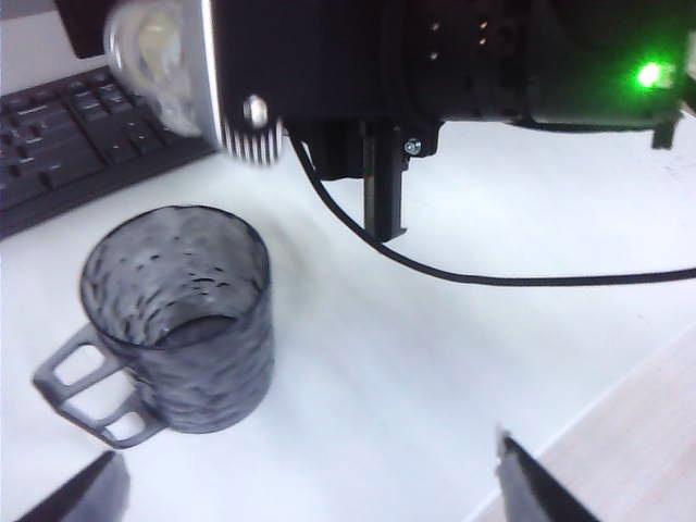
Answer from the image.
[request] How far forward is the cup, measured from the fingertips along where the gripper points (centimeters)? No need to be exact. Say it as you would aloud.
[reply] Eighteen centimetres
[request] left or right for the cup
[reply] Left
